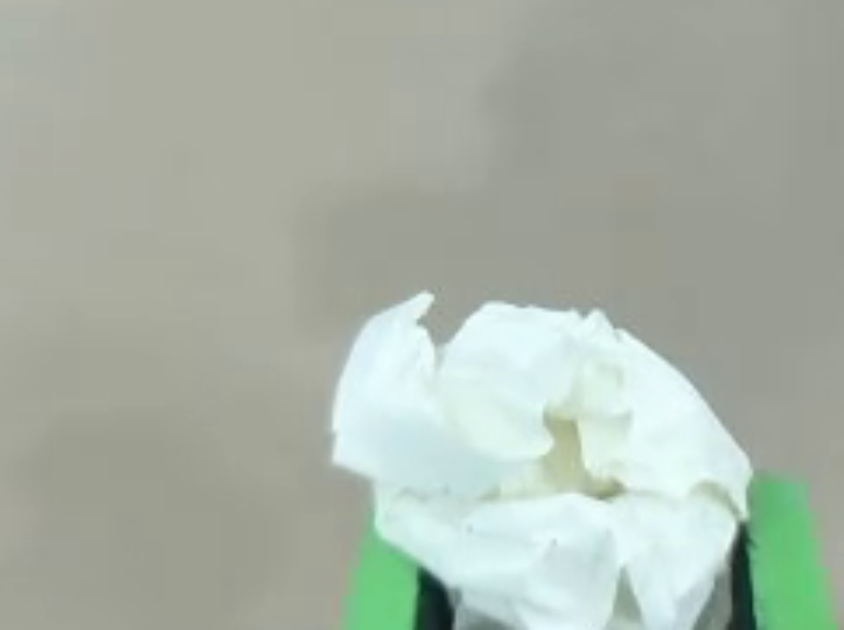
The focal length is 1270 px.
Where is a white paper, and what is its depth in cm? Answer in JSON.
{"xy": [548, 463], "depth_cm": 12.6}
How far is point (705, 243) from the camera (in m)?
0.28
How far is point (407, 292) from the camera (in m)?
0.28
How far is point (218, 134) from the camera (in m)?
0.28
